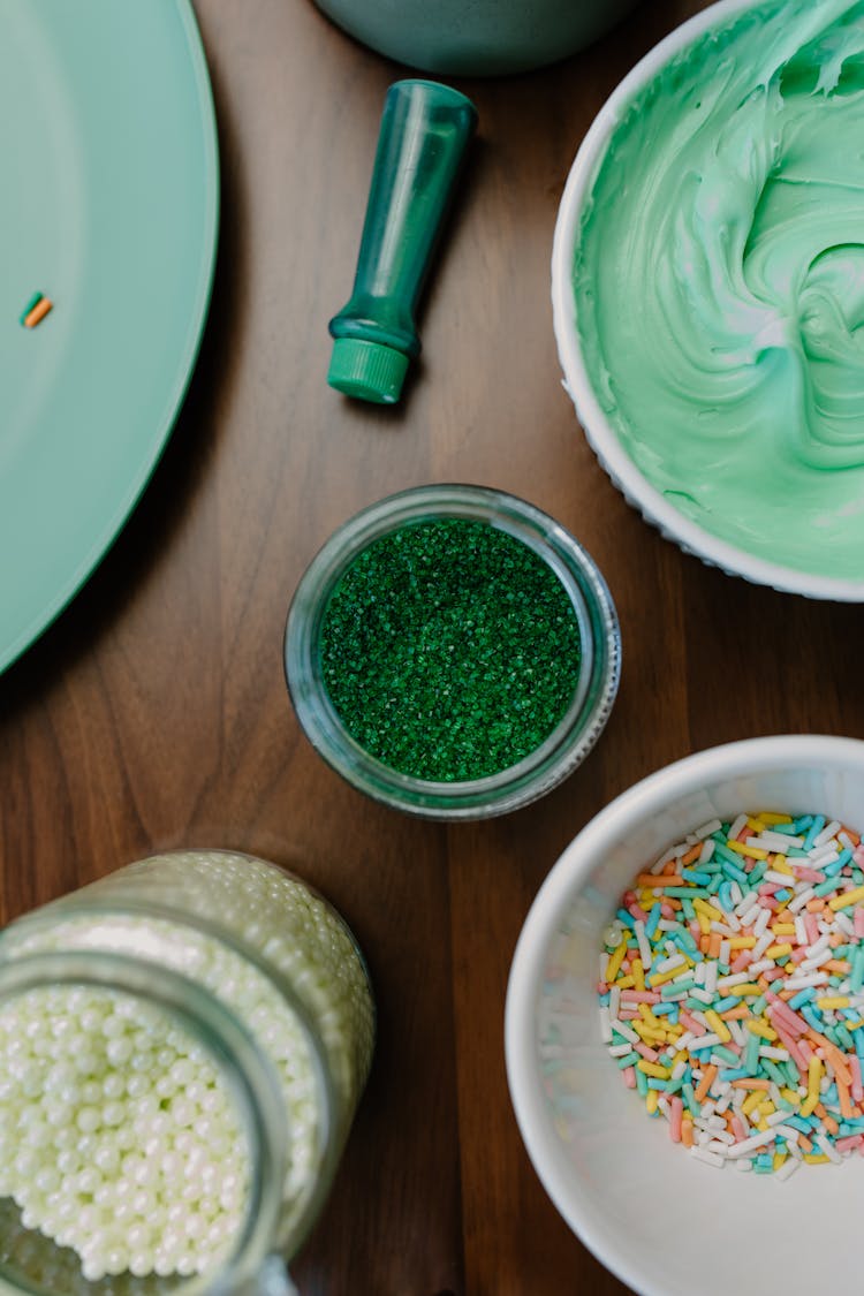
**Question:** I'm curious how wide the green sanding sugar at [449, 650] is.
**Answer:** 2.0 inches

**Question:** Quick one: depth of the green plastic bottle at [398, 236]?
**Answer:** 13.4 inches

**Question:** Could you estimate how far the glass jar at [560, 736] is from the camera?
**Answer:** 13.2 inches

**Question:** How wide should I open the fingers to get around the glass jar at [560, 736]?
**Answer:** 2.5 inches

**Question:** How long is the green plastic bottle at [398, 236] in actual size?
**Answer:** 2.5 inches

